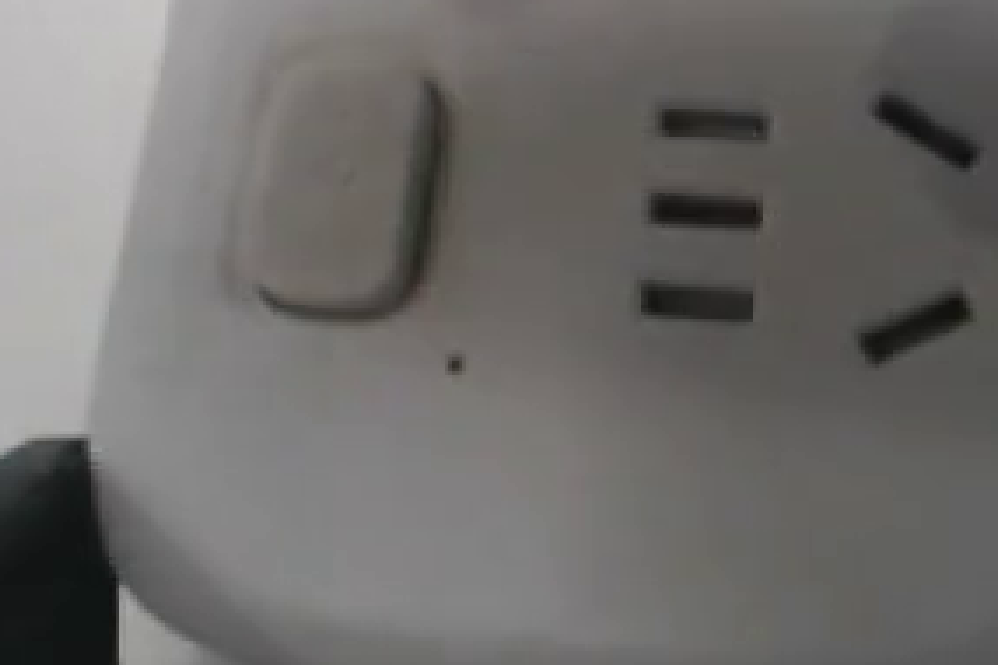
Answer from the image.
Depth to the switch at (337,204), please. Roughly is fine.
Roughly 5 inches.
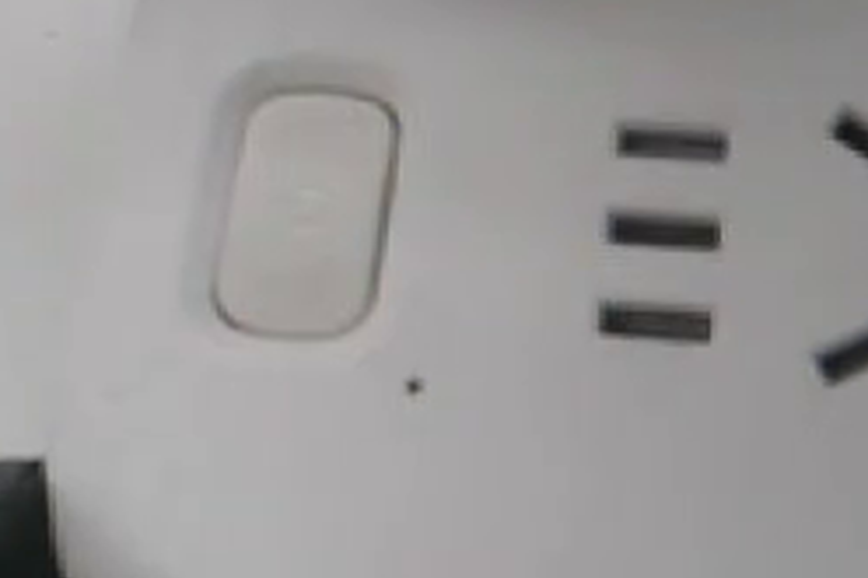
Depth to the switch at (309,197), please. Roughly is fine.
Roughly 5 inches.
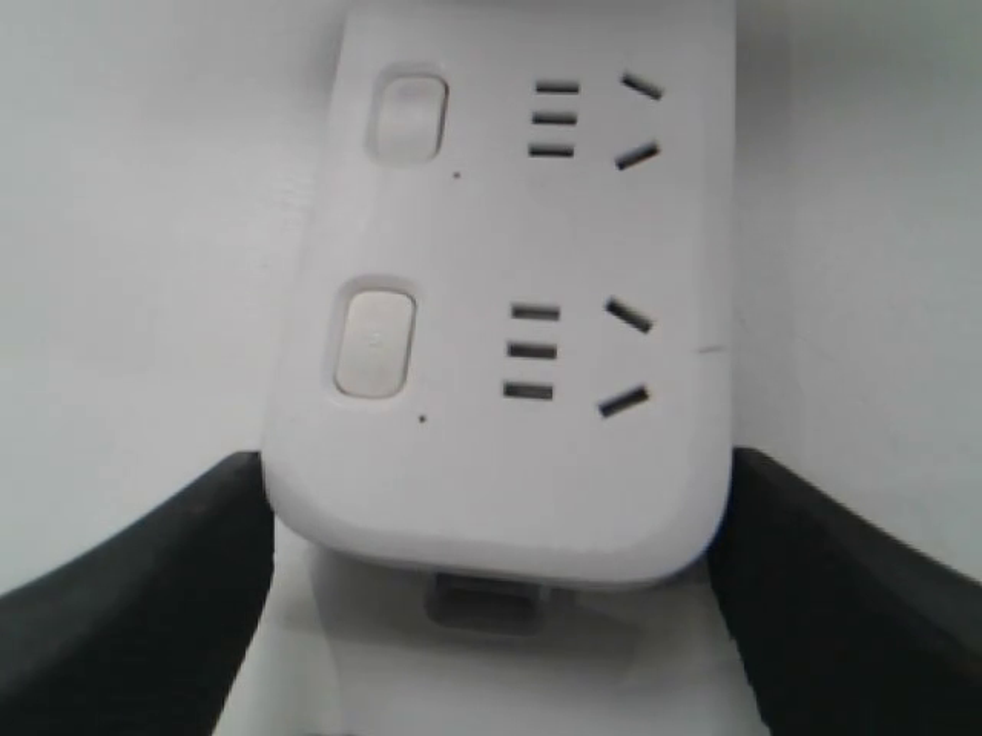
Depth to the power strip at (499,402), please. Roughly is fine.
Roughly 4 inches.
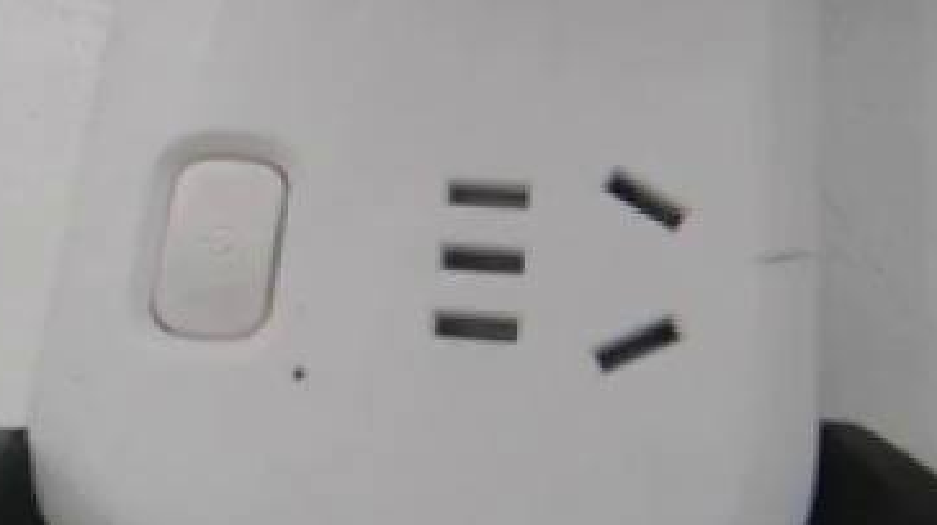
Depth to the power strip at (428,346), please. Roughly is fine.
Roughly 4 inches.
